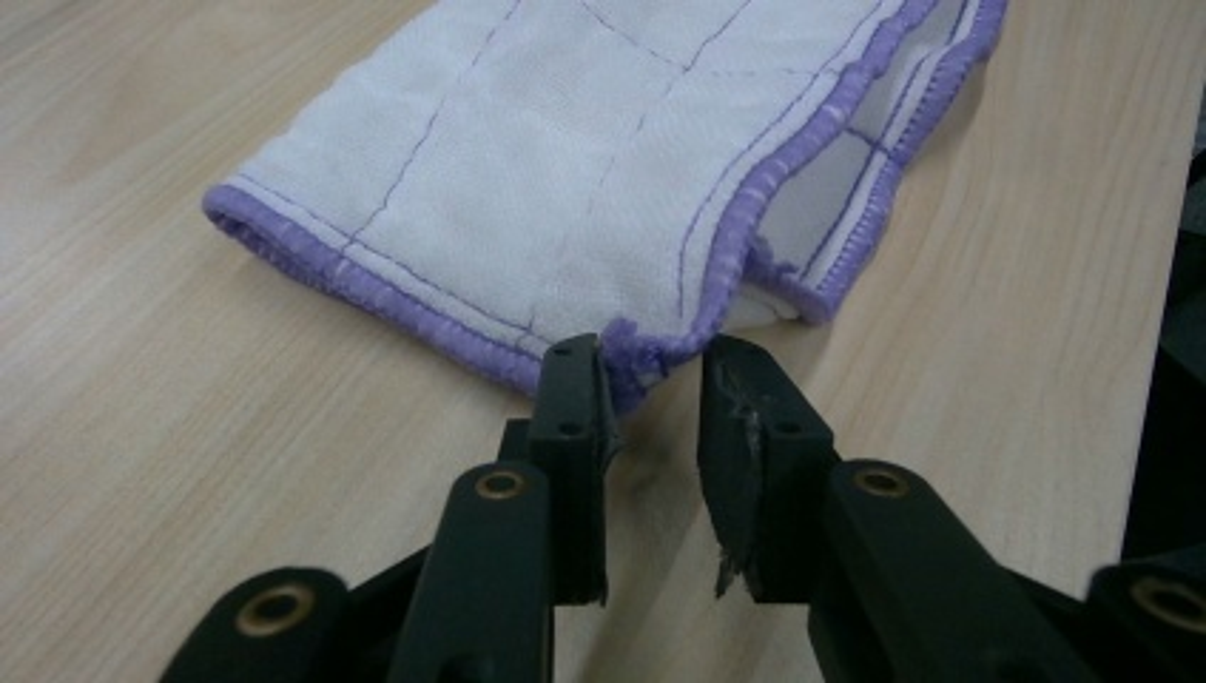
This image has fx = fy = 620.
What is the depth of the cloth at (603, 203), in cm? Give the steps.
Physical size ≈ 14.6 cm
Endpoints: (206, 203), (888, 203)
Apparent size = 888 - 206 = 682 px
Distance from the camera = focal length * physical size / apparent size = 620 * 14.6 / 682 = 13.3 cm
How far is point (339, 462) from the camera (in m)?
0.116
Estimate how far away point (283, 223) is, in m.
0.121
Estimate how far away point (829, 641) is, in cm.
6.9
